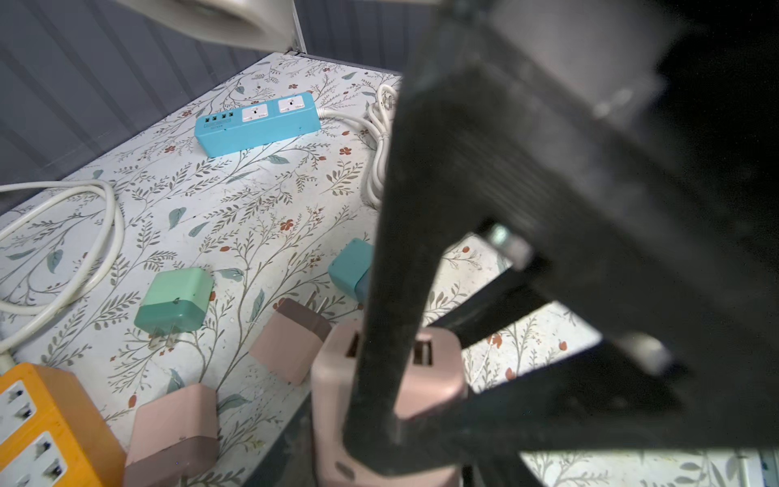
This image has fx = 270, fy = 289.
the blue plastic power strip real-world length (centimetres) = 15.6
width across the blue plastic power strip (centimetres) = 5.3
